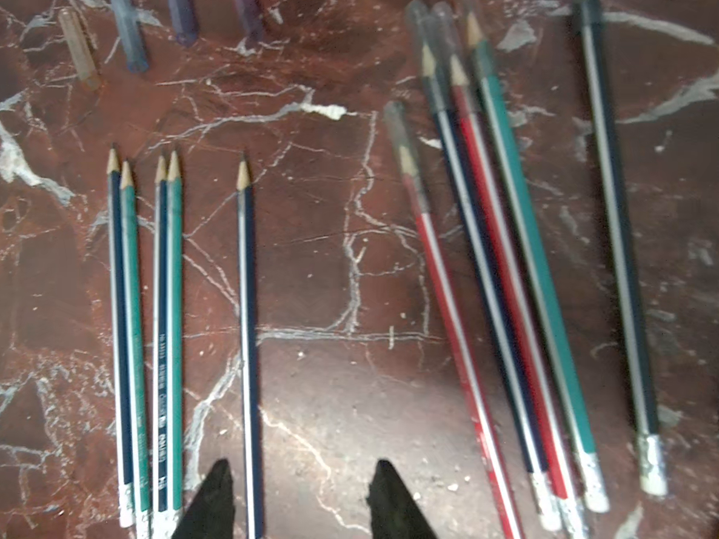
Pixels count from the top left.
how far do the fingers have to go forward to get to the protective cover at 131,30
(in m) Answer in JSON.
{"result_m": 0.183}
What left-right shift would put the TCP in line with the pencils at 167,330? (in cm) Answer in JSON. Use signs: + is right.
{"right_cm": -6.7}
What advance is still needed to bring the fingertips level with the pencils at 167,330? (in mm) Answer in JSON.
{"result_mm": 102}
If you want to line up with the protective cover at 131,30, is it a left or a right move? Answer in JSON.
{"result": "left"}
